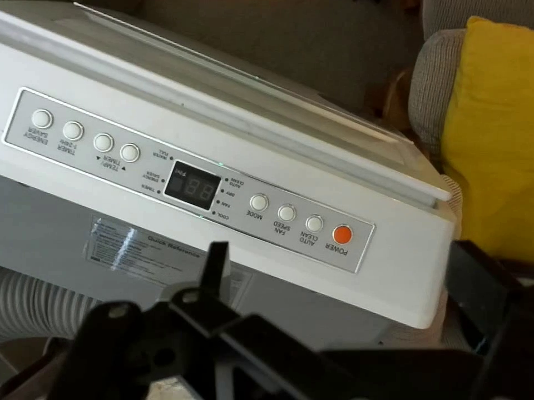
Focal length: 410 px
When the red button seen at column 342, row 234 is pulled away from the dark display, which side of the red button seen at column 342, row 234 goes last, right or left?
Left
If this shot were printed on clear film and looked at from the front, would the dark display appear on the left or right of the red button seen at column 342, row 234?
Left
